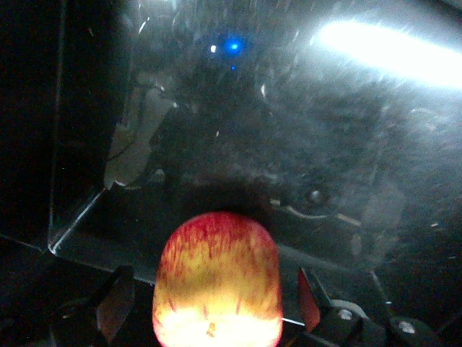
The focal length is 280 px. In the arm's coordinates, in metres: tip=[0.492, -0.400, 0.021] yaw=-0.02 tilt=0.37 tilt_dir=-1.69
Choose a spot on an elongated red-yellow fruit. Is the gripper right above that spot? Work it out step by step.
Elongated red-yellow fruit: pixel (217, 290)
Spot straight below the gripper: (219, 252)
Offset right in the picture ~ 0.006 m
Offset up in the picture ~ 0.035 m (as if seen from straight overhead; perspective puts the point's pixel below the landing spot)
Picture right, in the arm's axes = (cos(yaw), sin(yaw)) = (cos(-0.02), sin(-0.02)) = (1.000, -0.020)
Picture up, in the arm's axes = (-sin(yaw), cos(yaw)) = (0.020, 1.000)
Move = offset right * picture right + offset up * picture up = 0.006 * (1.000, -0.020) + 0.035 * (0.020, 1.000) = (0.007, 0.035) m
Goal = tip + move = (0.492, -0.400) + (0.007, 0.035) = (0.499, -0.365) m
Distance to move = sqrt(0.007**2 + 0.035**2) = 0.036 m
Lined up (within 0.02 m)? 0.036 >= 0.02, so no
